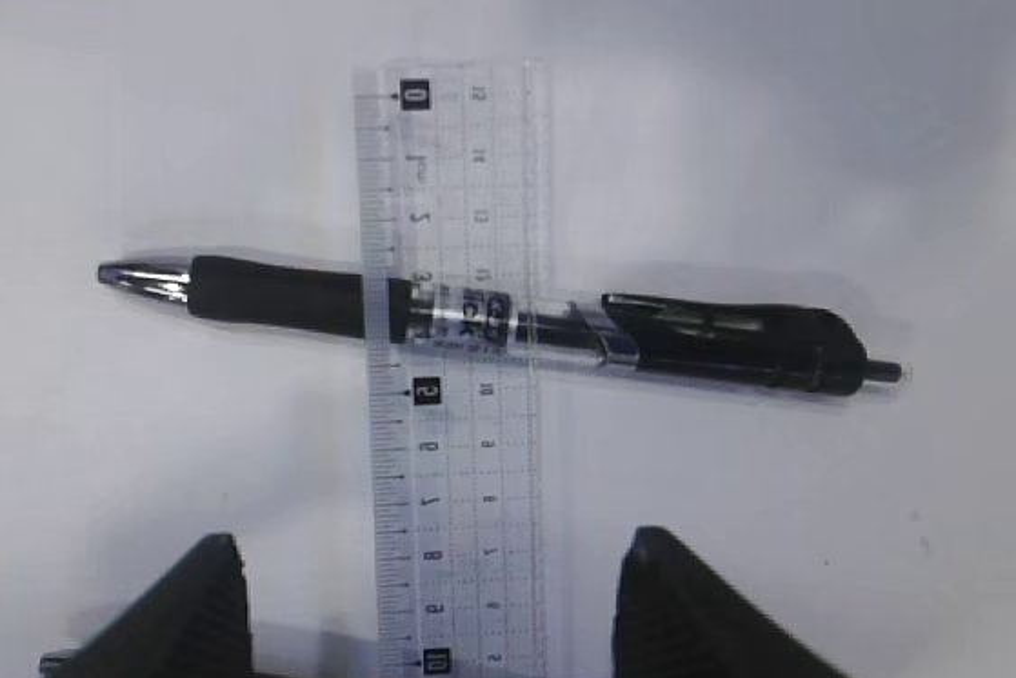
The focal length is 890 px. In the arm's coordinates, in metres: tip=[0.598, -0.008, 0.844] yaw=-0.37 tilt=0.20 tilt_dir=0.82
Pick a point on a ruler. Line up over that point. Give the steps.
Ruler: at (453, 133)
Spot straight below the gripper: (405, 447)
Offset right in the image ≈ 0.009 m
Offset up in the image ≈ 0.056 m
Image right, in the arm's axes = (cos(yaw), sin(yaw)) = (cos(-0.37), sin(-0.37)) = (0.932, -0.362)
Image up, in the arm's axes = (-sin(yaw), cos(yaw)) = (0.362, 0.932)
Move = offset right * image right + offset up * image up = 0.009 * (0.932, -0.362) + 0.056 * (0.362, 0.932) = (0.029, 0.049) m
Goal = tip + move = (0.598, -0.008) + (0.029, 0.049) = (0.627, 0.041) m
Length of the move = sqrt(0.029^2 + 0.049^2) = 0.057 m
Already lined up (within 0.02 m)? 0.057 >= 0.02, so no
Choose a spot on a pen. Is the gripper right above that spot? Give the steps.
Pen: at (804, 349)
Spot straight below the gripper: (405, 447)
Offset right in the image ≈ 0.074 m
Offset up in the image ≈ 0.018 m
Image right, in the arm's axes = (cos(yaw), sin(yaw)) = (cos(-0.37), sin(-0.37)) = (0.932, -0.362)
Image up, in the arm's axes = (-sin(yaw), cos(yaw)) = (0.362, 0.932)
Move = offset right * image right + offset up * image up = 0.074 * (0.932, -0.362) + 0.018 * (0.362, 0.932) = (0.075, -0.010) m
Goal = tip + move = (0.598, -0.008) + (0.075, -0.010) = (0.673, -0.018) m
Length of the move = sqrt(0.075^2 + (-0.010)^2) = 0.076 m
Lined up (within 0.02 m)? 0.076 >= 0.02, so no
